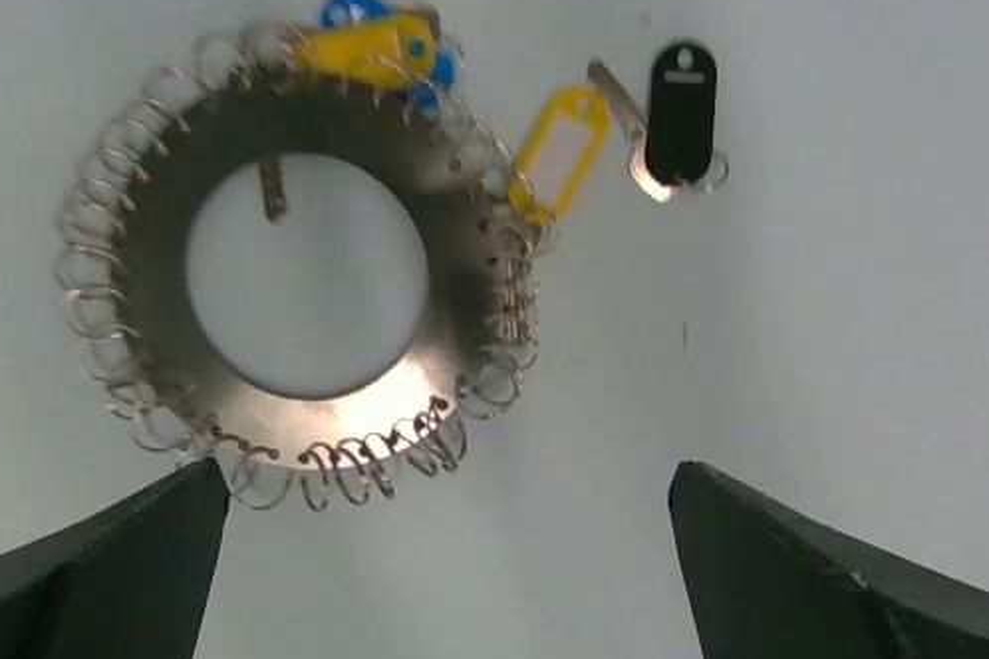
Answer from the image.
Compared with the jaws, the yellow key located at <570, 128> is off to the right.
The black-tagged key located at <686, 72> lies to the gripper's right.
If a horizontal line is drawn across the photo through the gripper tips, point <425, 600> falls below it.
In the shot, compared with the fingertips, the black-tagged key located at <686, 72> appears higher.
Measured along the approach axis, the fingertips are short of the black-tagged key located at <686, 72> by 0.173 meters.
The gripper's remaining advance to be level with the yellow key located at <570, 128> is 0.161 meters.
